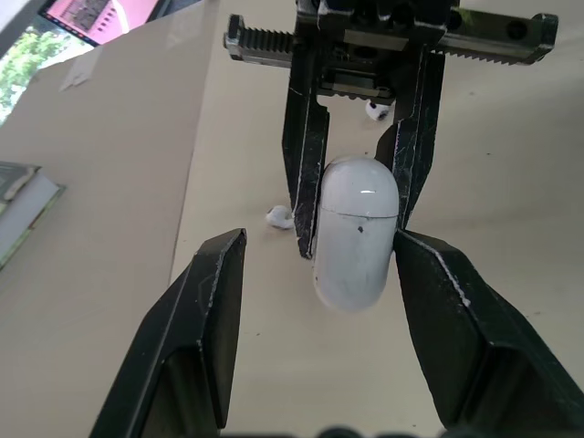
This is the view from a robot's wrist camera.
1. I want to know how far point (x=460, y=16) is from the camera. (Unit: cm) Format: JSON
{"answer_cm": 10.9}
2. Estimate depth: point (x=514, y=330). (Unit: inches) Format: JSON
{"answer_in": 2.4}
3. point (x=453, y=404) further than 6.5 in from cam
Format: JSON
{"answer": false}
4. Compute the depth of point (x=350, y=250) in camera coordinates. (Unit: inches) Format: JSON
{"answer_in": 3.8}
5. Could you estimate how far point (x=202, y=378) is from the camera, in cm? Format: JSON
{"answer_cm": 6.3}
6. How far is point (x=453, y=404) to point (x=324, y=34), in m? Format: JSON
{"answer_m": 0.108}
